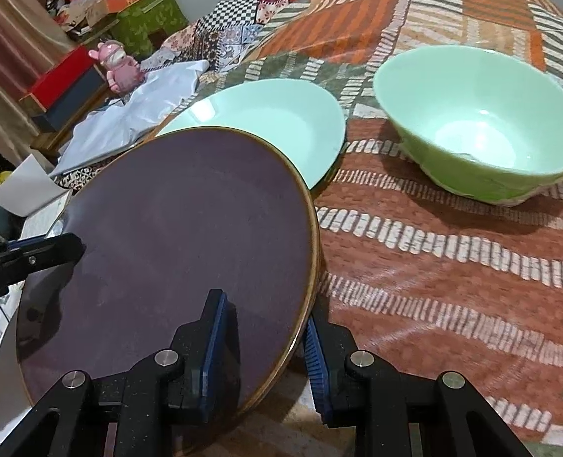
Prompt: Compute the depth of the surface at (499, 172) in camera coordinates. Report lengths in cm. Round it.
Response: About 11 centimeters.

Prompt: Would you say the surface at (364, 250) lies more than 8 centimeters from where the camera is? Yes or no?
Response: Yes.

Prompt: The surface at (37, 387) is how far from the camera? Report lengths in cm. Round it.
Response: About 11 centimeters.

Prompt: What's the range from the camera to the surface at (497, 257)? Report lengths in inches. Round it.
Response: About 5 inches.

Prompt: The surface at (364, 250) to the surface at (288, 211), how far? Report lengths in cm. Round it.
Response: About 5 centimeters.

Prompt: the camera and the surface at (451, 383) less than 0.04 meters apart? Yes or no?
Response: No.

